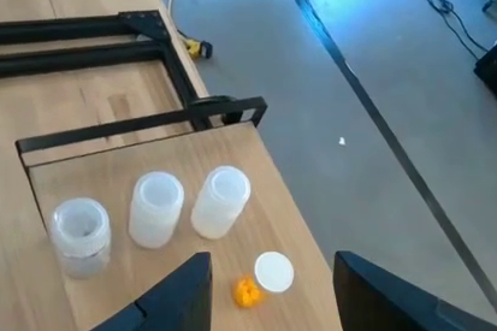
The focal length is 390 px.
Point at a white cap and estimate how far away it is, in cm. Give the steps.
Pixel: (273, 267)
Edge pixels: (273, 252), (273, 291)
Size in pixels = 291 − 252 = 39 px
True size ≈ 2.5 cm
Depth = focal length × true size ÷ size in pixels = 390 × 2.5 ÷ 39 = 25.0 cm
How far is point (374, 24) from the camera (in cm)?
228.6
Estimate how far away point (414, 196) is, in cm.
179.0
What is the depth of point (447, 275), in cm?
165.2
